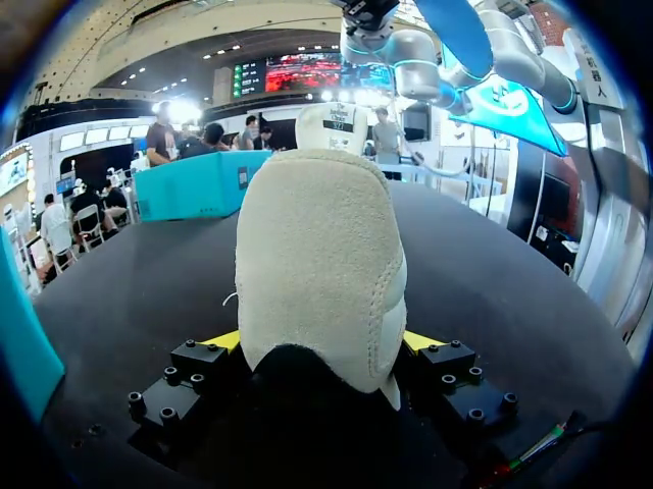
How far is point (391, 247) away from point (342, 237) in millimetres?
16

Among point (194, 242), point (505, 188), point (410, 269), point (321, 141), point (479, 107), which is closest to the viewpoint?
point (321, 141)

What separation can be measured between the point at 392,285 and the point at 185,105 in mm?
7452

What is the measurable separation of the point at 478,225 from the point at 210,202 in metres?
0.590

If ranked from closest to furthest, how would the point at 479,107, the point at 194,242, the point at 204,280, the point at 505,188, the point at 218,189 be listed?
1. the point at 204,280
2. the point at 194,242
3. the point at 218,189
4. the point at 479,107
5. the point at 505,188

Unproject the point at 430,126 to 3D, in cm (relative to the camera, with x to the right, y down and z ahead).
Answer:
(263.0, -306.5, 428.1)

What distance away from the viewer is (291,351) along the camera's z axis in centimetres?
6.6

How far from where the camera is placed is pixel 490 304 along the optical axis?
0.166m

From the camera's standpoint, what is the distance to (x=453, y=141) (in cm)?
346.5

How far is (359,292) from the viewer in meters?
0.064

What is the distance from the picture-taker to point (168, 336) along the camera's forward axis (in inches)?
5.19

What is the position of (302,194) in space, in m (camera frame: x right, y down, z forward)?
(-0.007, -0.017, 0.064)

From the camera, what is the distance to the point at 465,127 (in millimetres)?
2994

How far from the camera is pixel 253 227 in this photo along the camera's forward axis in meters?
0.068

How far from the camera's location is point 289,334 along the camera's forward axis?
0.066m

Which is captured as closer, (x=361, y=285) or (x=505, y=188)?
(x=361, y=285)

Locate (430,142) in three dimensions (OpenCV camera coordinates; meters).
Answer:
(2.587, -2.640, 4.366)

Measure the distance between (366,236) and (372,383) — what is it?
0.178 feet

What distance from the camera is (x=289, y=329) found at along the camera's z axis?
6.6 centimetres

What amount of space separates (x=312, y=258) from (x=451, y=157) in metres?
4.820

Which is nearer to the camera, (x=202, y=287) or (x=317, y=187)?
(x=317, y=187)

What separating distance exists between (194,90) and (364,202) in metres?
7.523

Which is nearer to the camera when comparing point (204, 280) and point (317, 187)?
point (317, 187)
